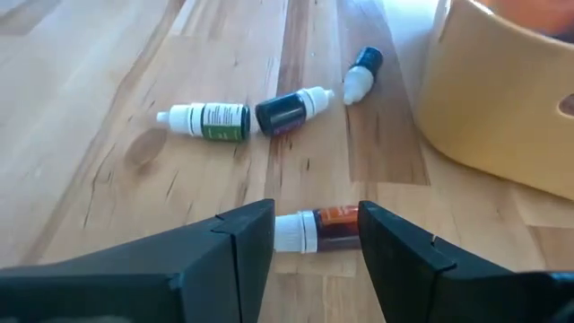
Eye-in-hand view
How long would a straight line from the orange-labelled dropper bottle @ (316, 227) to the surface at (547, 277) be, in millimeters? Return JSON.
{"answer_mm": 87}

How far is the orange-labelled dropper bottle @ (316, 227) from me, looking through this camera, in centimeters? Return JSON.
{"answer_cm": 12.0}

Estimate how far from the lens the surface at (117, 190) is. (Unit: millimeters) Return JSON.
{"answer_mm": 140}

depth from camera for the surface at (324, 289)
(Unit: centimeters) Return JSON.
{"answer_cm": 12.1}

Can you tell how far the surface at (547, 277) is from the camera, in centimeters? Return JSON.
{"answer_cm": 3.6}

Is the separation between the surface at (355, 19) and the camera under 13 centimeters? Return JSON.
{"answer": false}

